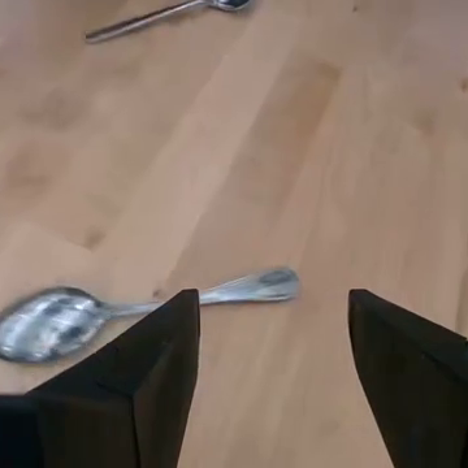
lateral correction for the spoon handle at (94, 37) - left
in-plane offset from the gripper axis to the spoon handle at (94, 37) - 121 mm left, then 91 mm up
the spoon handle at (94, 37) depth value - 327 mm
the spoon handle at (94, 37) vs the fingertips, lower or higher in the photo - higher
